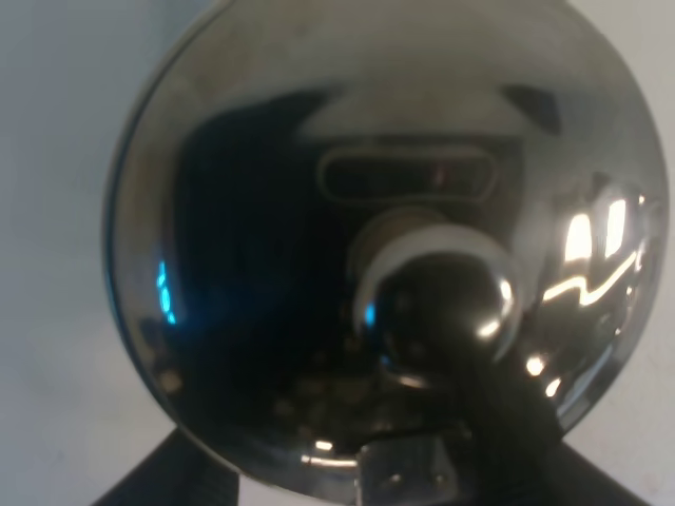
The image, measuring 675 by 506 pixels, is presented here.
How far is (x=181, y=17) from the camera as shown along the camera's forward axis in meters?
0.169

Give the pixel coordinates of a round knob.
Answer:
(443, 300)

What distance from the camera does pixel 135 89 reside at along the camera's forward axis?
0.172 m

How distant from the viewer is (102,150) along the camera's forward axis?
0.176 m
